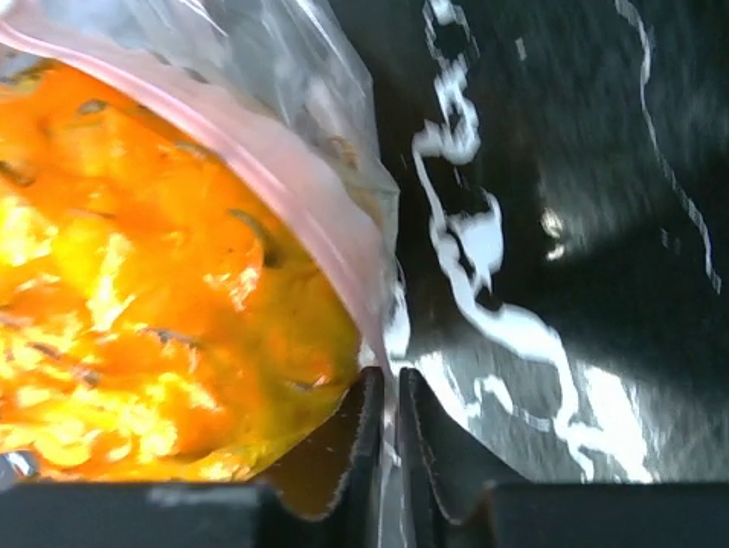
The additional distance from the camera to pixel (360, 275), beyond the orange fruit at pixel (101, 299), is 21 mm.
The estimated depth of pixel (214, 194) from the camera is 123 mm.
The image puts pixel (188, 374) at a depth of 117 mm.
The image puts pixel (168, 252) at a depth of 119 mm.
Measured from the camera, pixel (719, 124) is 122 mm away.
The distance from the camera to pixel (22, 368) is 120 mm.
